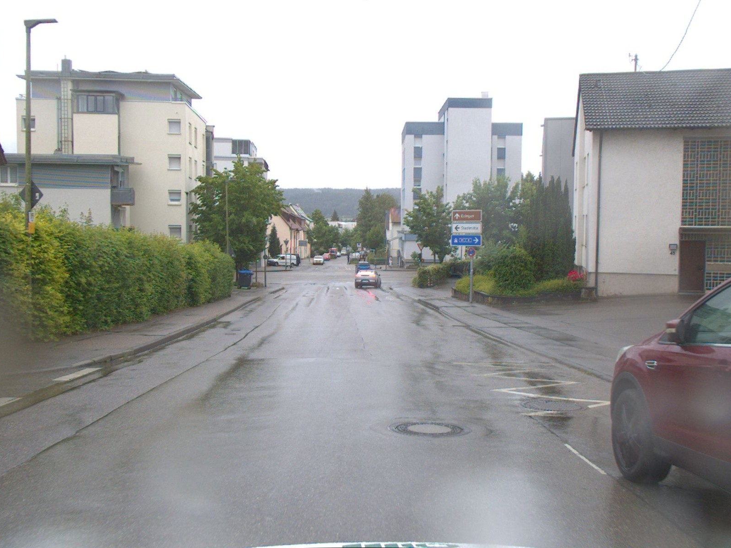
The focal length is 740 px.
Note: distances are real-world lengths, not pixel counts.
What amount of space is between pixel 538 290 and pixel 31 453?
2698 cm

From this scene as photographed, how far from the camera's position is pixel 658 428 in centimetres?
538

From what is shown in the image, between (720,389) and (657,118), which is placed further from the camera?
(657,118)

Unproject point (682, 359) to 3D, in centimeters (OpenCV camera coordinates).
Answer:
(216, 55, 503)

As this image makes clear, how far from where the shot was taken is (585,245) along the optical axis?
36.3 m

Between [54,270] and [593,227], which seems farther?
[593,227]

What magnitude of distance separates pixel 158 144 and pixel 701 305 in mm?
58164

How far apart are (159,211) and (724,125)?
4303 centimetres

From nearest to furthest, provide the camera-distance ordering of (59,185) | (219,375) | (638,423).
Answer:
(638,423), (219,375), (59,185)

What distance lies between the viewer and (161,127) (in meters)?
59.1

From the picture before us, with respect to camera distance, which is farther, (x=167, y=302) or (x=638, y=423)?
(x=167, y=302)

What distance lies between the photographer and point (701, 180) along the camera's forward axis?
3055 cm

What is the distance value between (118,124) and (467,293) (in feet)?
109

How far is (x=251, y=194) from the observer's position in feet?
193

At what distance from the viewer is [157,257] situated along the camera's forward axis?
23290 mm

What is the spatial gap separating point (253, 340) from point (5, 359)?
5750mm

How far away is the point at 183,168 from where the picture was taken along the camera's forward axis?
5943 cm

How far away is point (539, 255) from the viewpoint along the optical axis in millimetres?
32985

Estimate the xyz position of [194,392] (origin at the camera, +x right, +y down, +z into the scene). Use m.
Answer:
(-2.21, 1.47, 9.54)

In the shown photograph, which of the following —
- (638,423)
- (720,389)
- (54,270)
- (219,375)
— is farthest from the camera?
(54,270)

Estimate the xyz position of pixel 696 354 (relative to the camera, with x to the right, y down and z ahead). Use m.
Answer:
(2.19, 0.51, 4.90)

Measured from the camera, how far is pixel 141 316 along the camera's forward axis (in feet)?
70.1

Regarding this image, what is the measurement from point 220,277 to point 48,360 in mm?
21668
